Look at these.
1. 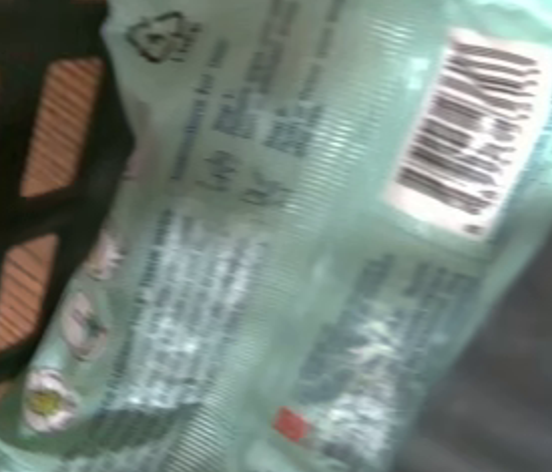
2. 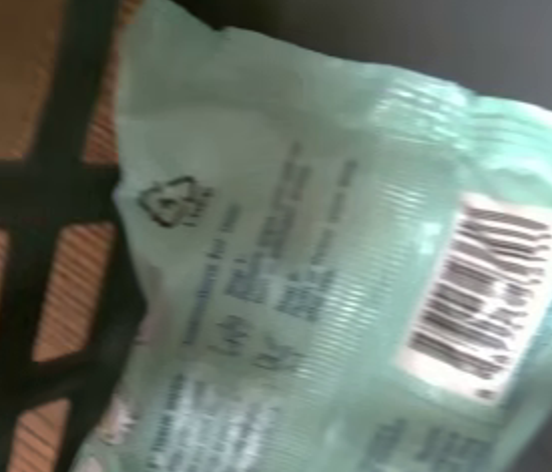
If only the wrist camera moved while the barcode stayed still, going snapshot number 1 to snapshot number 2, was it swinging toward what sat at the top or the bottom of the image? the top
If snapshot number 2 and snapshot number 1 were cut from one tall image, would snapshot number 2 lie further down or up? up
